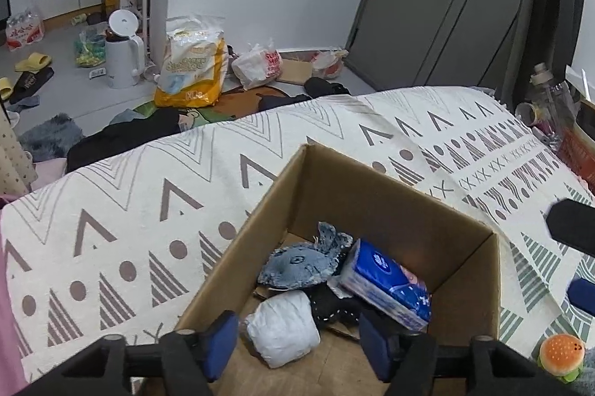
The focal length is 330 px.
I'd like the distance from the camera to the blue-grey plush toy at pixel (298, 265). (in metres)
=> 0.227 metres
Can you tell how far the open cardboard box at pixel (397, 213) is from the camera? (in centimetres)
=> 22.9 centimetres
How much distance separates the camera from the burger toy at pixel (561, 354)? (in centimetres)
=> 21.8 centimetres
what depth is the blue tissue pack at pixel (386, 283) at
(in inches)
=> 8.8 inches
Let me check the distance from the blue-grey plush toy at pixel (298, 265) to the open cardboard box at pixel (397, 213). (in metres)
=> 0.079 metres
